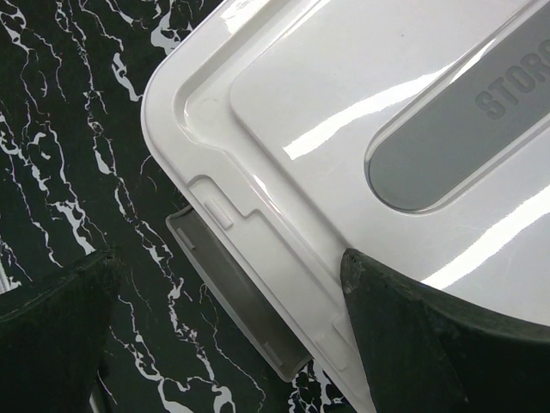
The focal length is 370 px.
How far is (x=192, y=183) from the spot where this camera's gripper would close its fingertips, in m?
0.040

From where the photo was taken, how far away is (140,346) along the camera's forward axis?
0.328 meters

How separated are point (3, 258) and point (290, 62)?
35.7 centimetres

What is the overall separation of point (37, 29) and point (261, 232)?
1.163 feet

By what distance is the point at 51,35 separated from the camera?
34.7 centimetres

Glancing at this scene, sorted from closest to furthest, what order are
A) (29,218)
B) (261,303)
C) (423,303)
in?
(423,303) → (261,303) → (29,218)

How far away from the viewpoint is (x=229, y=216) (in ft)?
0.540

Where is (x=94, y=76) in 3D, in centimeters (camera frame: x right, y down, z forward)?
(-17.3, -12.5, 34.0)

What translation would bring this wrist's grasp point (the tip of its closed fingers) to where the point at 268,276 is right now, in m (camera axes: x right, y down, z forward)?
(0.015, 0.011, 0.012)

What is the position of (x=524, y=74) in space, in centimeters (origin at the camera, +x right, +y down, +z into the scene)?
(9.4, -5.0, 15.0)

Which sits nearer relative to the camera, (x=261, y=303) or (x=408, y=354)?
(x=408, y=354)

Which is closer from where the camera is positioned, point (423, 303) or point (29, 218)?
point (423, 303)

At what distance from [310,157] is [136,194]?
0.224 metres

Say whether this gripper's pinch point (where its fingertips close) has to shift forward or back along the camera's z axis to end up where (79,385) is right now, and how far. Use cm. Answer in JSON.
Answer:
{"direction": "back", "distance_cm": 4.4}

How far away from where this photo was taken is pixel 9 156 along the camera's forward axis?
0.350 meters

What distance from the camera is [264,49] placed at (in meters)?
0.166

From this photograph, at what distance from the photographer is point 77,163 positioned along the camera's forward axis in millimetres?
340

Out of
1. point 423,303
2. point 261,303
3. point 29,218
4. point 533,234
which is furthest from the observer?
point 29,218

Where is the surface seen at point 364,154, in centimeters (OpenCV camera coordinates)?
(3.6, -2.1, 15.7)

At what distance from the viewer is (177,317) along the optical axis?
0.325 metres

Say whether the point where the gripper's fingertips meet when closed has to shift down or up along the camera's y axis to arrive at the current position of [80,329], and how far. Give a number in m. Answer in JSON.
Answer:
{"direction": "down", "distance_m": 0.017}

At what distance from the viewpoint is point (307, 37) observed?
162 millimetres

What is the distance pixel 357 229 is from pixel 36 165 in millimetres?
334

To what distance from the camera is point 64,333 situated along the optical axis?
0.094 m

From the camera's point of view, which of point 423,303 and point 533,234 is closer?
point 423,303

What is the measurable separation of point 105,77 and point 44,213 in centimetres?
14.6

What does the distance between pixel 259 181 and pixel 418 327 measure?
0.092 metres
